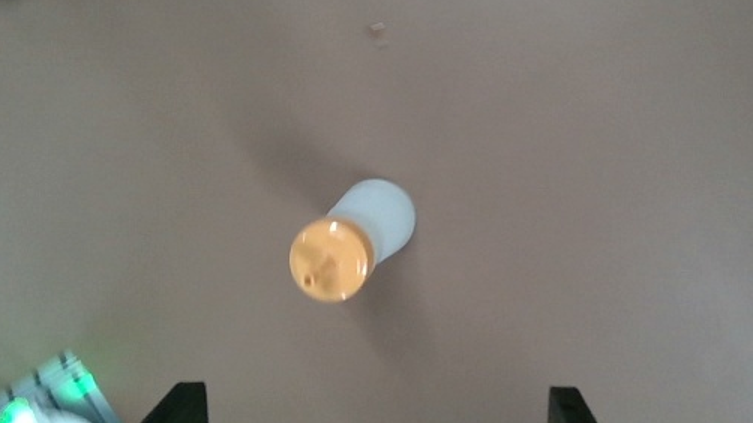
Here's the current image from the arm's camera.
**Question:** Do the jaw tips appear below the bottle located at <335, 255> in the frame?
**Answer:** Yep

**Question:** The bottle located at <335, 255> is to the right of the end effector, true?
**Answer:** Nope

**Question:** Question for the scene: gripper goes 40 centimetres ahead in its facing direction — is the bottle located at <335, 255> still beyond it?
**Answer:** Nope

